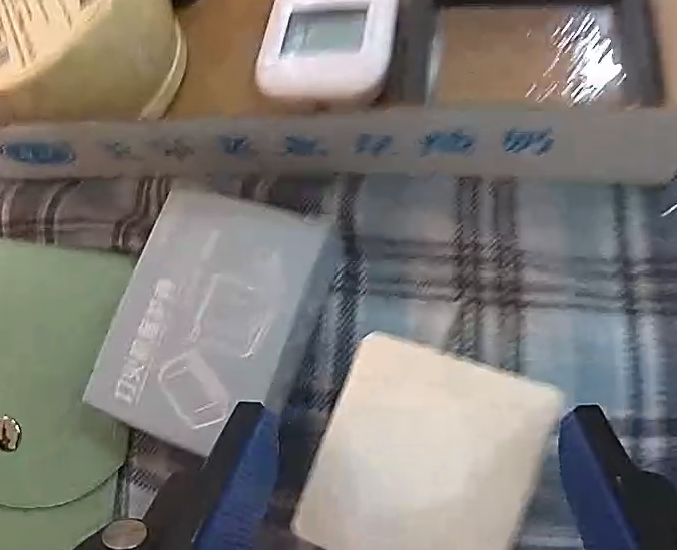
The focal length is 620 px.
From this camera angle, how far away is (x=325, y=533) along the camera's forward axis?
0.11m

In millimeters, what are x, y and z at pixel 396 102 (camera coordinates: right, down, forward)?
(15, -47, 163)

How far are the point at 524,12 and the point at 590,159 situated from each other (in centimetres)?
6.0

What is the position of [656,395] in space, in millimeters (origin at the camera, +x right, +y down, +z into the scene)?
(76, 30, 132)

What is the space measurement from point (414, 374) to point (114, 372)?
0.251 ft

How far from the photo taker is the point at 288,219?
15.2 cm

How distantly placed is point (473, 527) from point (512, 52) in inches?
5.16

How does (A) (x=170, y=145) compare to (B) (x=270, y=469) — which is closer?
(B) (x=270, y=469)

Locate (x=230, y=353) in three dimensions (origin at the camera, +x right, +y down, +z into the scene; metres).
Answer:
(-0.025, 0.018, 0.142)

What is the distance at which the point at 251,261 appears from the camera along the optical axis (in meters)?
0.15

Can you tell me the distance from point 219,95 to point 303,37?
36mm

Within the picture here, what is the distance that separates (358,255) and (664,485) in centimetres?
10.1

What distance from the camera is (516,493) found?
4.02 inches

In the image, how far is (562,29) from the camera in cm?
16.6

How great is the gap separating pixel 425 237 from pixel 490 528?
8.1cm

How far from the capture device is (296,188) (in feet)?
0.56

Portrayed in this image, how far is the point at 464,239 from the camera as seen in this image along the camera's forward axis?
0.16m

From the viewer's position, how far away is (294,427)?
15.3 centimetres

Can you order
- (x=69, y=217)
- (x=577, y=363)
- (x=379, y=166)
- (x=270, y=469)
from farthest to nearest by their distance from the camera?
1. (x=69, y=217)
2. (x=379, y=166)
3. (x=577, y=363)
4. (x=270, y=469)

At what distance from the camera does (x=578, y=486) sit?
0.320 feet

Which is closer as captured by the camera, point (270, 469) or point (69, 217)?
point (270, 469)

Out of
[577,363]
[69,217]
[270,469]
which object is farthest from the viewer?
[69,217]
